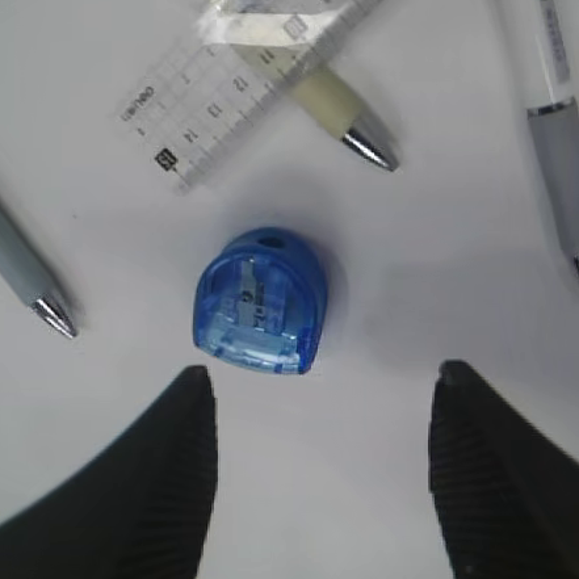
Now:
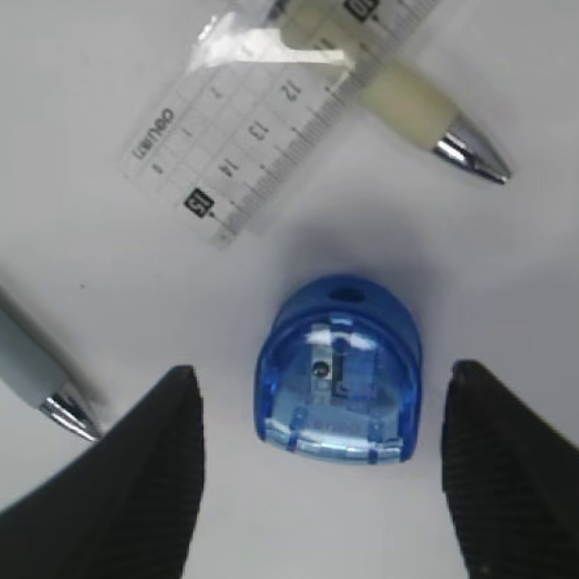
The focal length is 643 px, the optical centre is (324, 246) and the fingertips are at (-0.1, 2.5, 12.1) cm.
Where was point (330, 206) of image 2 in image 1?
[266, 174]
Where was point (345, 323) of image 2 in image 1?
[267, 263]
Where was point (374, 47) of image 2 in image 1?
[302, 60]
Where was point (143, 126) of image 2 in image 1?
[130, 97]
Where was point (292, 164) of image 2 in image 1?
[237, 138]
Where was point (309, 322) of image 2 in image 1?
[239, 259]
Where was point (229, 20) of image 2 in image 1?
[199, 27]
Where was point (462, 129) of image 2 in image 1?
[362, 126]
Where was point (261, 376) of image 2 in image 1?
[200, 297]
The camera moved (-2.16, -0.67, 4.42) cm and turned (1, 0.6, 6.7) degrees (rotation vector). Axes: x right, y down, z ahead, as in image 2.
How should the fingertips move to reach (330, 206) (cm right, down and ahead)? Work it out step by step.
In image 1: (266, 174)
Lens distortion: small
With the camera's turn undone = (266, 174) rotated by (-1, -0.6, -6.7) degrees = (252, 193)
Shift in x = 252 − 330 = -78 px
Pixels from centre = 252 − 324 = -72 px
Depth = (focal length × move right − pixels from centre × move ahead) ÷ shift = (643 × (-2.16) − (-72) × 4.42) ÷ (-78) = (-1388.88 − (-318.24)) ÷ (-78) = -1070.64 ÷ (-78) = 13.7 cm
Right of the camera = (x − centre x) × depth ÷ focal length = (330 − 324) × 13.7 ÷ 643 = 0.1 cm
Down from the camera = (y − centre y) × depth ÷ focal length = (206 − 246) × 13.7 ÷ 643 = -0.9 cm
Offset = (right, down, depth) − fingertips = (0.1, -0.9, 13.7) − (-0.1, 2.5, 12.1) = (0.2, -3.4, 1.6) cm
Between the fingers? no
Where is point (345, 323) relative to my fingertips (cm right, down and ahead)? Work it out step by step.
In image 1: (267, 263)
Lens distortion: small
With the camera's turn undone = (267, 263) rotated by (-1, -0.6, -6.7) degrees = (263, 281)
Shift in x = 263 − 345 = -82 px
Pixels from centre = 263 − 324 = -61 px
Depth = (focal length × move right − pixels from centre × move ahead) ÷ shift = (643 × (-2.16) − (-61) × 4.42) ÷ (-82) = (-1388.88 − (-269.62)) ÷ (-82) = -1119.26 ÷ (-82) = 13.6 cm
Right of the camera = (x − centre x) × depth ÷ focal length = (345 − 324) × 13.6 ÷ 643 = 0.4 cm
Down from the camera = (y − centre y) × depth ÷ focal length = (323 − 246) × 13.6 ÷ 643 = 1.6 cm
Offset = (right, down, depth) − fingertips = (0.4, 1.6, 13.6) − (-0.1, 2.5, 12.1) = (0.5, -0.9, 1.5) cm
Between the fingers? no
